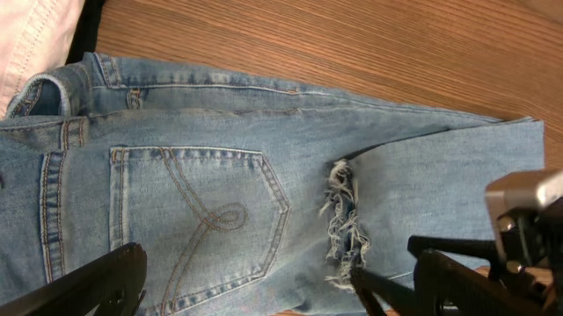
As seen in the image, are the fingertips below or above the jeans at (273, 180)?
In the image, the fingertips are below the jeans at (273, 180).
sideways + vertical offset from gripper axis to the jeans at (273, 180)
Go 0.3 in to the left and 2.3 in down.
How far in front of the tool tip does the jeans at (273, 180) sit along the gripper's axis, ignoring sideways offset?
6.0 in ahead.
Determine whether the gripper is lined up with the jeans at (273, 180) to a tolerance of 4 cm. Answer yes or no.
No
